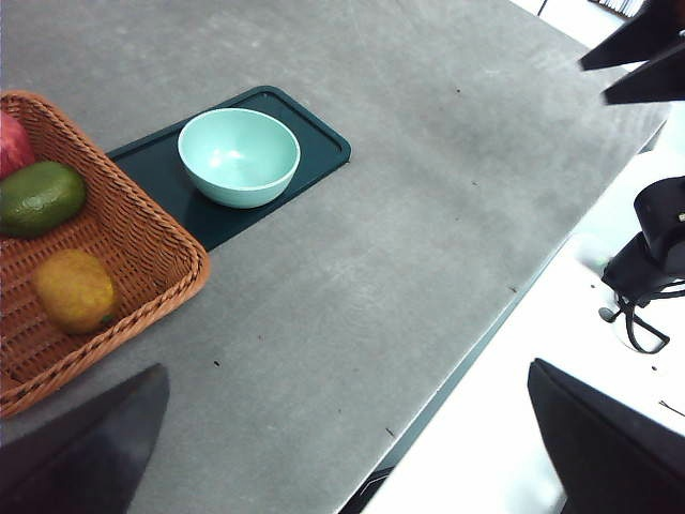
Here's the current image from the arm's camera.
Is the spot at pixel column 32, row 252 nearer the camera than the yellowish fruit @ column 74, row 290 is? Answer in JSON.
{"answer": false}

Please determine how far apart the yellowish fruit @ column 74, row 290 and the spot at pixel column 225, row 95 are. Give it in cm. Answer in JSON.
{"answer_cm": 35.2}

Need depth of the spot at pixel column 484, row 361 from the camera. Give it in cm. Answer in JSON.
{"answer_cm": 47.1}

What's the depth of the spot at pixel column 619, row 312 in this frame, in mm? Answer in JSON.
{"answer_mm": 532}

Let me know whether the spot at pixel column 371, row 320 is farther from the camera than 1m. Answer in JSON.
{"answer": false}

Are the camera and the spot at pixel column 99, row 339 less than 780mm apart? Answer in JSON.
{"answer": true}

